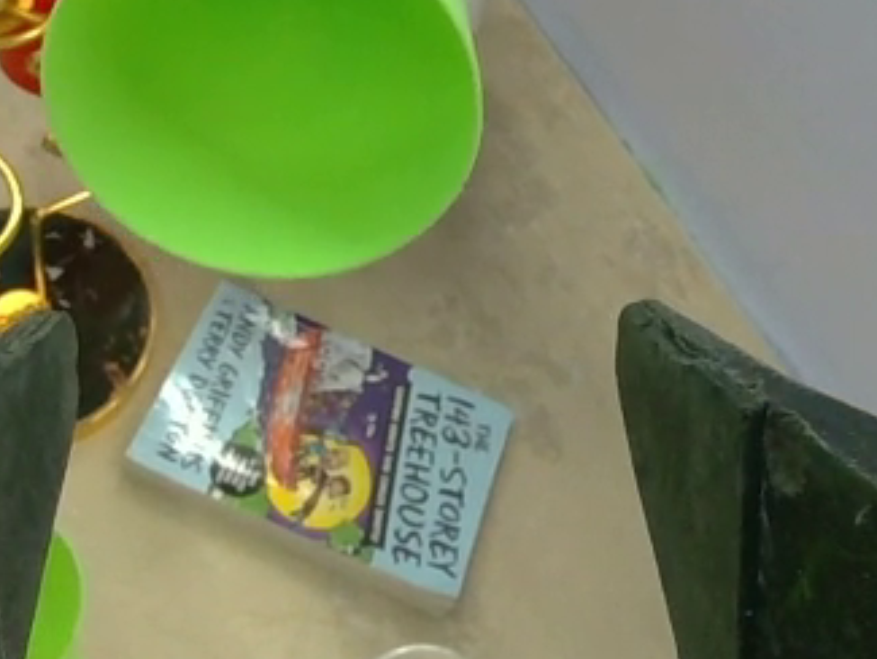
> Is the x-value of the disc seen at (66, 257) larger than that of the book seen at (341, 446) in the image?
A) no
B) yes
A) no
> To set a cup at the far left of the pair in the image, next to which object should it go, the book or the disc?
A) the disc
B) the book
A) the disc
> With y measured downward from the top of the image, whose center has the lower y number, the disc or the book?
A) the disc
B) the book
A) the disc
